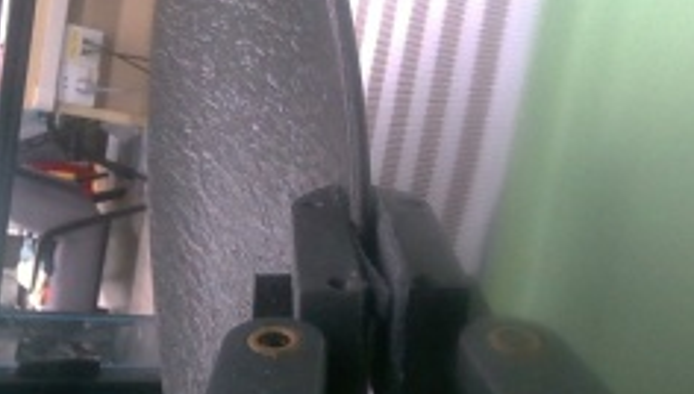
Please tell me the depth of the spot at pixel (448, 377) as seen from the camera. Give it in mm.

The depth is 81 mm.

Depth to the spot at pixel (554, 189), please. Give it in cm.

Its depth is about 19.1 cm.

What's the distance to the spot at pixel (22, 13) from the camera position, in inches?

Maybe 39.8 in.

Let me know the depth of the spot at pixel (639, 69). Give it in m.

About 0.175 m.

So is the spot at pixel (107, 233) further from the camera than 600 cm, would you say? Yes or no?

no

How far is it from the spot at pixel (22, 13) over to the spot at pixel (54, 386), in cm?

Close to 77.3 cm.

